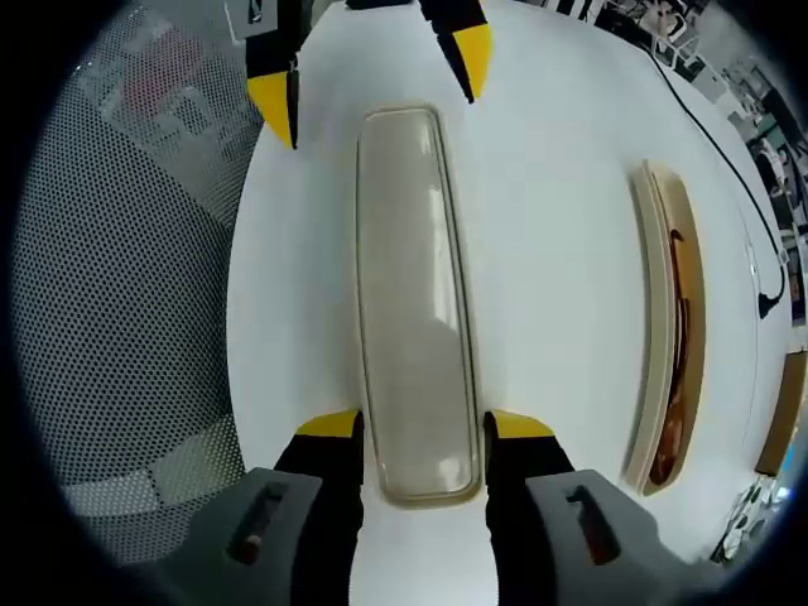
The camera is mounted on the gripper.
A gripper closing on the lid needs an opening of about 2.1 inches.
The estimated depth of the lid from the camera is 5.1 inches.
